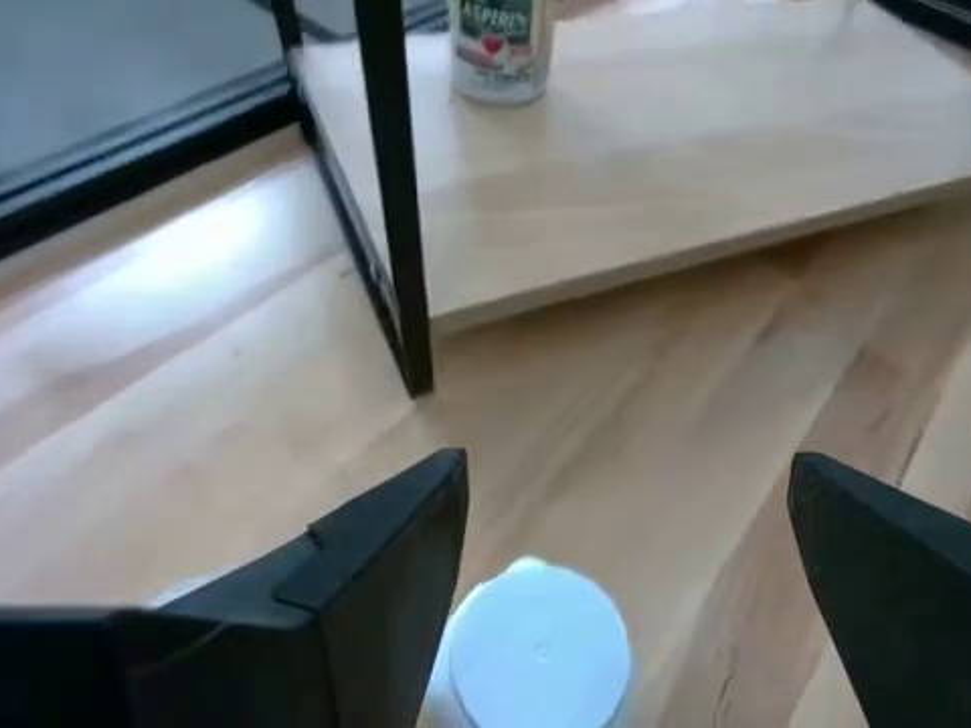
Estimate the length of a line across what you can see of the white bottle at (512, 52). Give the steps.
Real span ≈ 4.6 cm
Endpoints: (454, 52), (551, 52)
Apparent span = 551 − 454 = 97 px
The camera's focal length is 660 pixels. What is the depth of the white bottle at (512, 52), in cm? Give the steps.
Distance = focal length × real span ÷ apparent span = 660 × 4.6 ÷ 97 = 31.3 cm
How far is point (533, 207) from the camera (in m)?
0.294
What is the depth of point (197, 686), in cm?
4.2
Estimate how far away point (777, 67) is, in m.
0.396
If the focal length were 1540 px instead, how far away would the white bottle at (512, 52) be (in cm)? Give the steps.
Distance = focal length × real span ÷ apparent span = 1540 × 4.6 ÷ 97 = 73.0 cm
